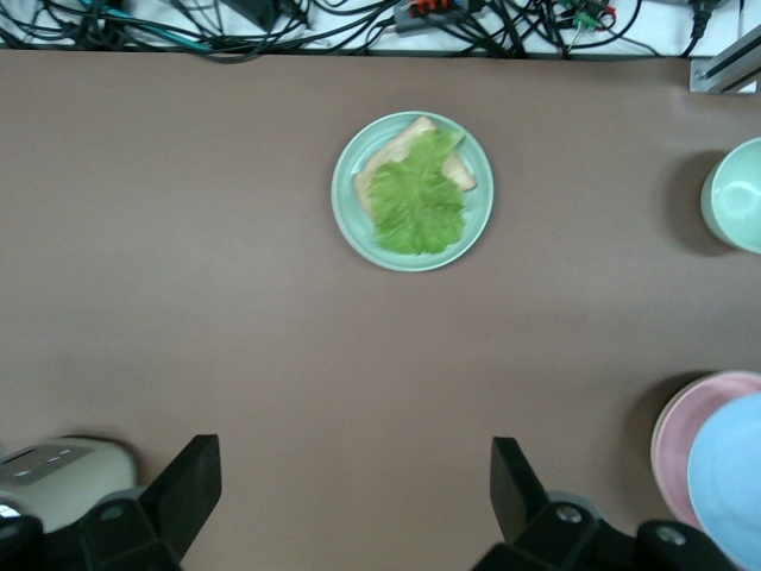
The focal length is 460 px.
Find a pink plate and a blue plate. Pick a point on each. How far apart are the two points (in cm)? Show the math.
Pink plate: at (685, 413), depth ≈ 54.7 cm
Blue plate: at (725, 455), depth ≈ 53.3 cm
Gap in the image plane ≈ 5.8 cm
Depth gap = 54.7 - 53.3 = 1.4 cm
Total distance = √(gap in the image plane² + depth gap²) = √(5.8² + 1.4²) = 6.0 cm
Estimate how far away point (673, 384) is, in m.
0.58
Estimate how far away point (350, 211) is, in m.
0.59
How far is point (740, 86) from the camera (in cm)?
56.1
